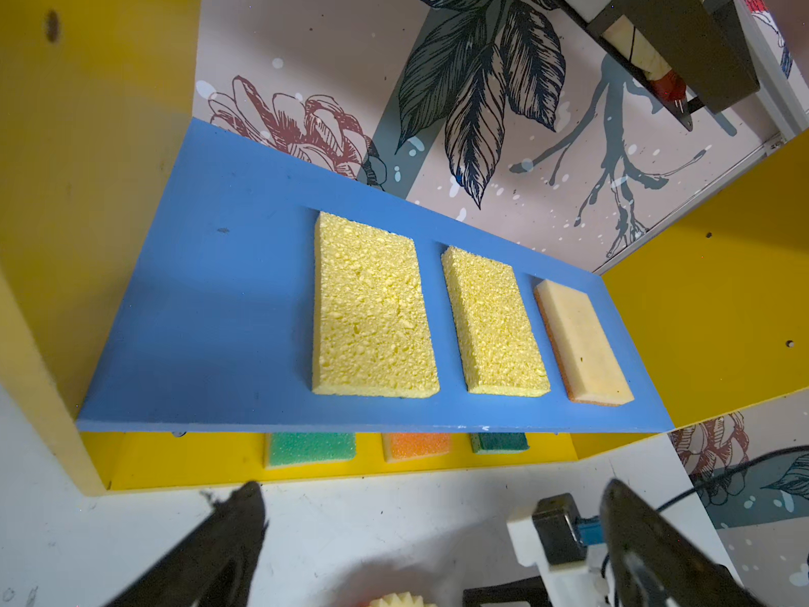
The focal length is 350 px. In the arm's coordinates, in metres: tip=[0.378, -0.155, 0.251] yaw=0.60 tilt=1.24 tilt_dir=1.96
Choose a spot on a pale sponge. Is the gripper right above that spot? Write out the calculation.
Pale sponge: pixel (373, 347)
Where the gripper would land: (316, 547)
Error right in the image ≈ 0.009 m
Error up in the image ≈ 0.093 m
Image right, in the arm's axes = (cos(yaw), sin(yaw)) = (cos(0.60), sin(0.60)) = (0.825, 0.565)
Image up, in the arm's axes = (-sin(yaw), cos(yaw)) = (-0.565, 0.825)
Move = error right * image right + error up * image up = 0.009 * (0.825, 0.565) + 0.093 * (-0.565, 0.825) = (-0.045, 0.082) m
Target = tip + move = (0.378, -0.155) + (-0.045, 0.082) = (0.333, -0.073) m
Distance to move = sqrt((-0.045)^2 + 0.082^2) = 0.094 m
Lined up (within 0.02 m)? 0.094 >= 0.02, so no
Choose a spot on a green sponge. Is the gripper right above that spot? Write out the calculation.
Green sponge: pixel (291, 449)
Where the gripper would land: (316, 547)
Error right in the image ≈ 0.000 m
Error up in the image ≈ 0.073 m
Image right, in the arm's axes = (cos(yaw), sin(yaw)) = (cos(0.60), sin(0.60)) = (0.825, 0.565)
Image up, in the arm's axes = (-sin(yaw), cos(yaw)) = (-0.565, 0.825)
Move = error right * image right + error up * image up = 0.000 * (0.825, 0.565) + 0.073 * (-0.565, 0.825) = (-0.041, 0.060) m
Target = tip + move = (0.378, -0.155) + (-0.041, 0.060) = (0.337, -0.095) m
Distance to move = sqrt((-0.041)^2 + 0.060^2) = 0.073 m
Lined up (within 0.02 m)? 0.073 >= 0.02, so no
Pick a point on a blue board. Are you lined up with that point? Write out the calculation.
Blue board: pixel (206, 355)
Where the gripper would land: (316, 547)
Error right in the image ≈ -0.071 m
Error up in the image ≈ 0.070 m
Image right, in the arm's axes = (cos(yaw), sin(yaw)) = (cos(0.60), sin(0.60)) = (0.825, 0.565)
Image up, in the arm's axes = (-sin(yaw), cos(yaw)) = (-0.565, 0.825)
Move = error right * image right + error up * image up = -0.071 * (0.825, 0.565) + 0.070 * (-0.565, 0.825) = (-0.098, 0.018) m
Target = tip + move = (0.378, -0.155) + (-0.098, 0.018) = (0.280, -0.137) m
Distance to move = sqrt((-0.098)^2 + 0.018^2) = 0.100 m
Lined up (within 0.02 m)? 0.100 >= 0.02, so no
